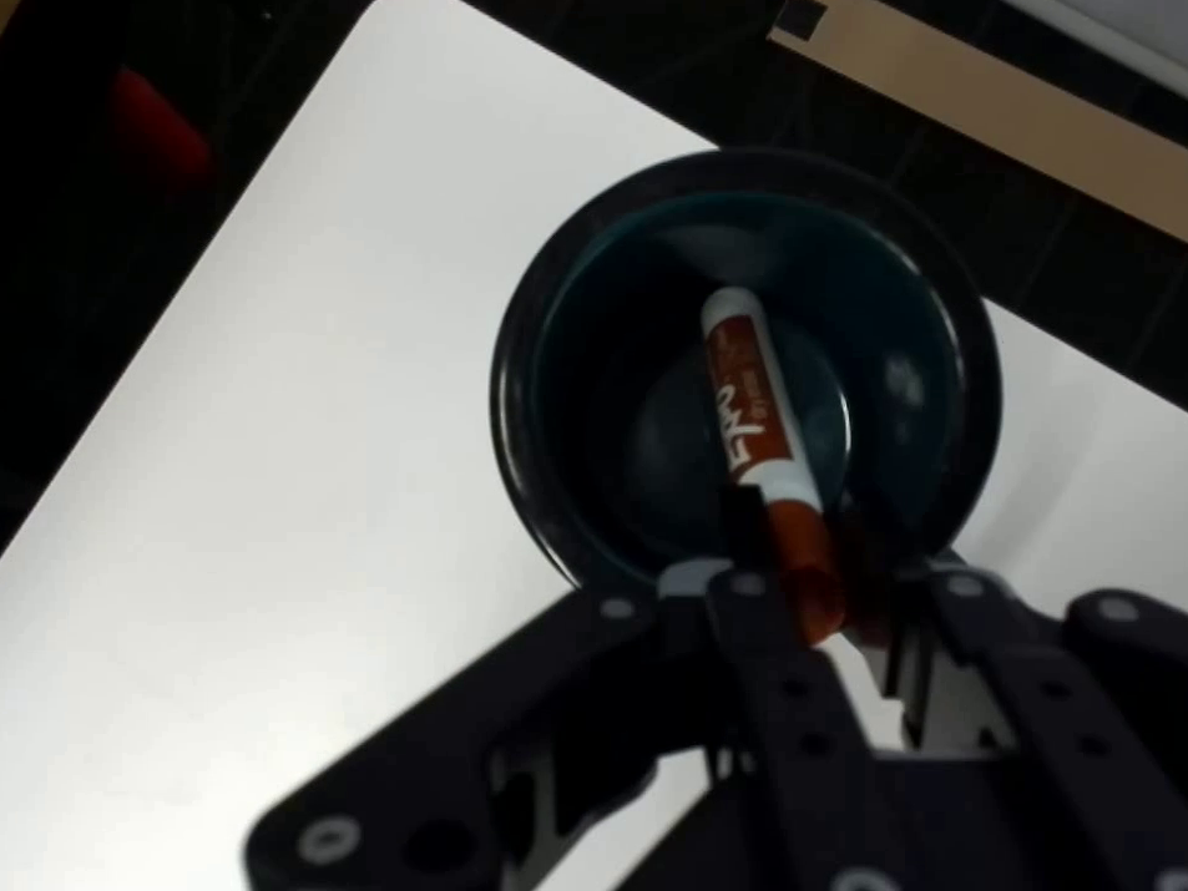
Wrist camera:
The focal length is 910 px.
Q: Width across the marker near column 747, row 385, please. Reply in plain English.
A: Edge to edge, the marker near column 747, row 385 spans 1.6 cm.
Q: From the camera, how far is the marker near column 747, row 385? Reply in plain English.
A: The camera is separated from the marker near column 747, row 385 by 20.5 cm.
